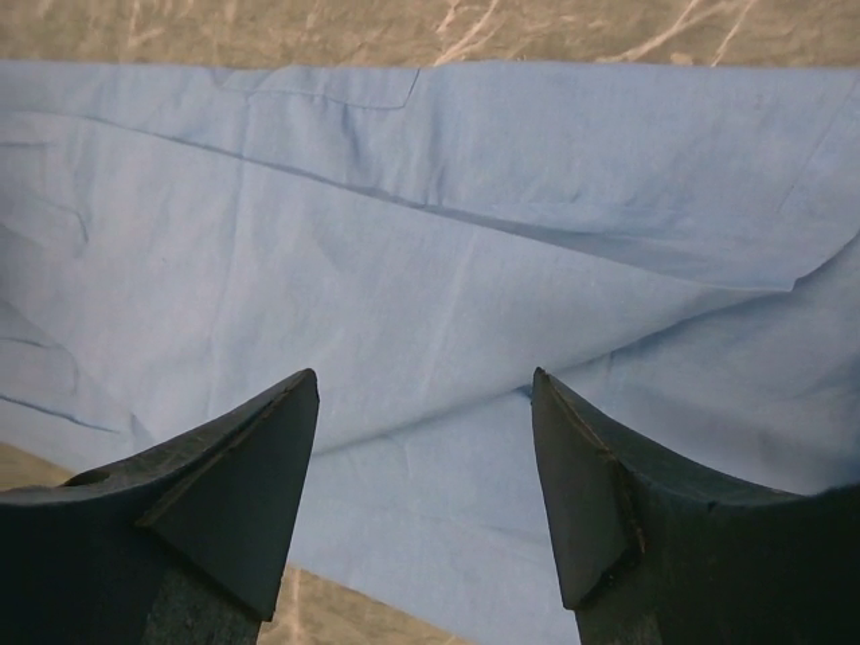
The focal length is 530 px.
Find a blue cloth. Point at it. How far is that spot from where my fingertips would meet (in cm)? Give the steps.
Where the fingertips would meet: at (421, 385), depth ≈ 14.9 cm
Blue cloth: at (422, 235), depth ≈ 24.1 cm
Forward = object depth − fingertip depth = 24.1 − 14.9 = 9.2 cm
Right of the fingertips ≈ -0.3 cm
Down from the fingertips ≈ -5.7 cm
Straight-line distance = √(forward² + right² + down²) = √(9.2² + (-0.3)² + (-5.7)²) = 10.8 cm
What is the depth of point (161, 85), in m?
0.305
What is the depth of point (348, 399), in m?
0.262
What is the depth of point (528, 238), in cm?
22.6
